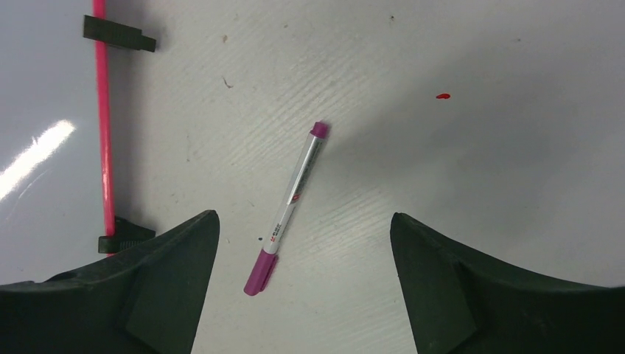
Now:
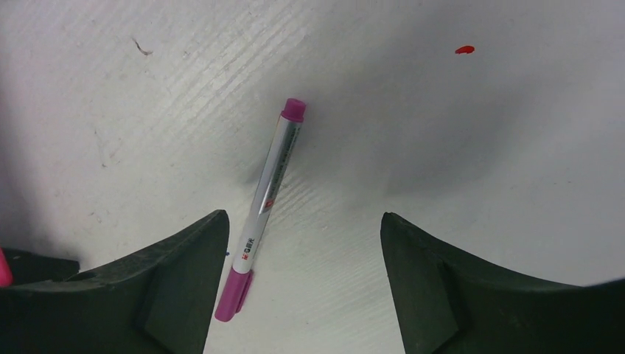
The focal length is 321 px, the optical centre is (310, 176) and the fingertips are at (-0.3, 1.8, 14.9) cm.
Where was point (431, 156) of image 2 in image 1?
[424, 173]
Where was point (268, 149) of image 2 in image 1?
[299, 156]
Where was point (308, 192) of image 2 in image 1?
[327, 192]
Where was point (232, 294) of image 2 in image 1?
[259, 272]
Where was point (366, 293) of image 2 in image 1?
[370, 290]
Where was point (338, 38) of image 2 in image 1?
[354, 84]
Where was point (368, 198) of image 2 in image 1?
[377, 202]
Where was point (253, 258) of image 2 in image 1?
[278, 242]
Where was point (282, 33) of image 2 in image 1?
[316, 79]
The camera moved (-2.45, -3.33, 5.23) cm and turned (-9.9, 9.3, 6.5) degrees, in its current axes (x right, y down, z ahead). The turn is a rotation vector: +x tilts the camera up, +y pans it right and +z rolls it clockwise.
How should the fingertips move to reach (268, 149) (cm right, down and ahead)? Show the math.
In image 1: (299, 156)
Lens distortion: small
With the camera's turn undone = (299, 156) rotated by (9.9, -9.3, -6.5) degrees = (239, 103)
Parallax in y = 103 - 149 = -46 px
Pixels from centre = 103 - 176 = -73 px
Depth = (focal length · move down - pixels from centre · move ahead) / parallax = (321 · (-3.33) - (-73) · 5.23) / (-46) = (-1068.93 - (-381.79)) / (-46) = -687.14 / (-46) = 14.9 cm
Right of the camera = (x - centre x) · depth / focal length = (268 - 310) · 14.9 / 321 = -1.9 cm
Down from the camera = (y - centre y) · depth / focal length = (149 - 176) · 14.9 / 321 = -1.3 cm
From the fingertips = (right, down, depth) - fingertips = (-1.9, -1.3, 14.9) - (-0.3, 1.8, 14.9) = (-1.6, -3.1, 0.0) cm
Between the fingers? no
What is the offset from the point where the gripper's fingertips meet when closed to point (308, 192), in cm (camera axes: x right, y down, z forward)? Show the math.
In image 1: (327, 192)
Lens distortion: small
With the camera's turn undone = (327, 192) rotated by (9.9, -9.3, -6.5) degrees = (273, 137)
Parallax in y = 137 - 192 = -55 px
Pixels from centre = 137 - 176 = -39 px
Depth = (focal length · move down - pixels from centre · move ahead) / parallax = (321 · (-3.33) - (-39) · 5.23) / (-55) = (-1068.93 - (-203.97)) / (-55) = -864.96 / (-55) = 15.7 cm
Right of the camera = (x - centre x) · depth / focal length = (308 - 310) · 15.7 / 321 = -0.1 cm
Down from the camera = (y - centre y) · depth / focal length = (192 - 176) · 15.7 / 321 = 0.8 cm
From the fingertips = (right, down, depth) - fingertips = (-0.1, 0.8, 15.7) - (-0.3, 1.8, 14.9) = (0.2, -1.0, 0.8) cm
Between the fingers? maybe
